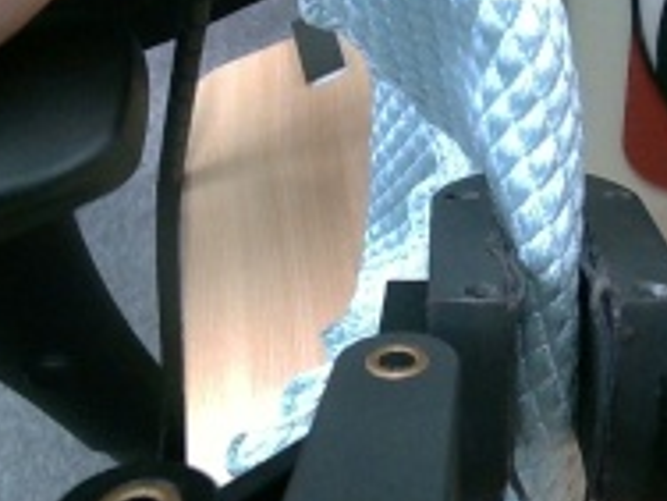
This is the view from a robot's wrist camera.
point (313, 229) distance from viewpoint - 0.327 m
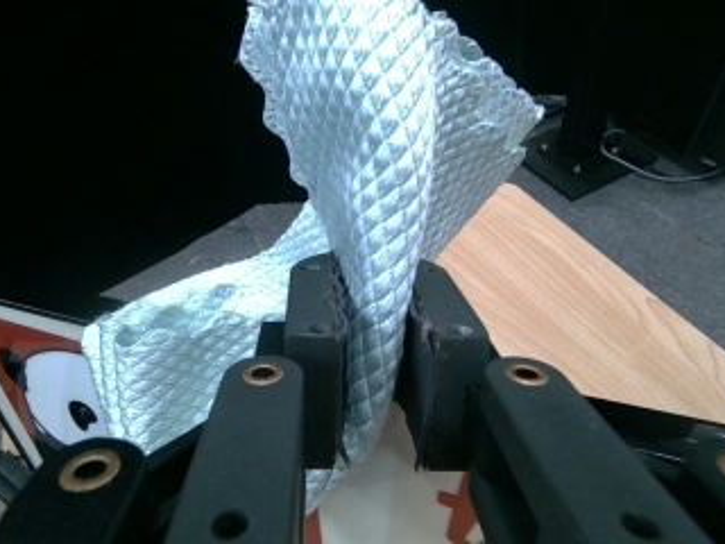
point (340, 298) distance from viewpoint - 0.088 m
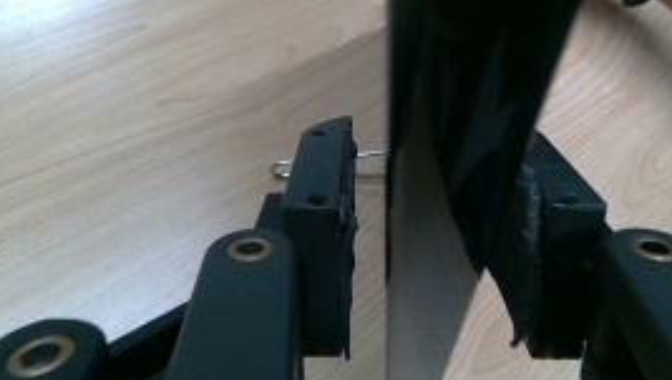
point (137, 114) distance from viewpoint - 0.313 m
